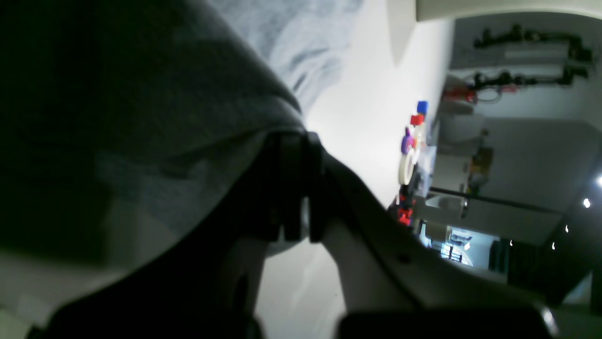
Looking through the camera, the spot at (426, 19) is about 66.1 cm away.
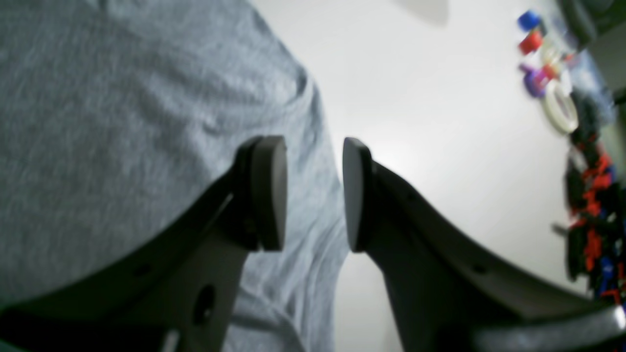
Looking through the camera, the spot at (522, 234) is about 42.5 cm away.
